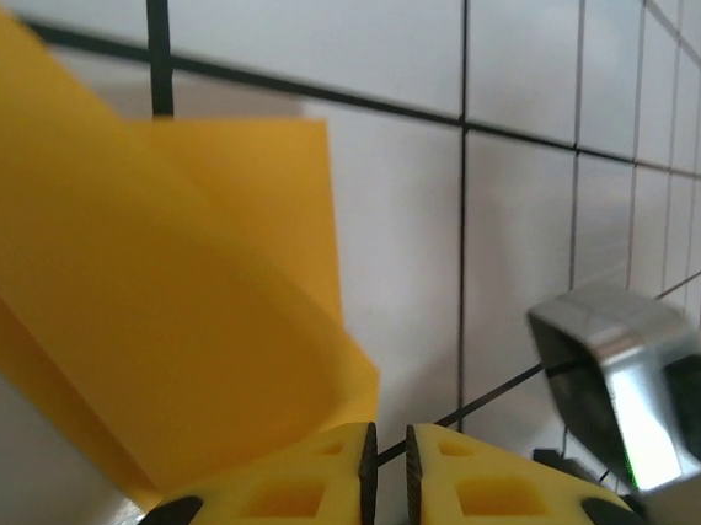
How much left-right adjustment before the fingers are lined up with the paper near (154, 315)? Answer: Roughly 4.0 centimeters left.
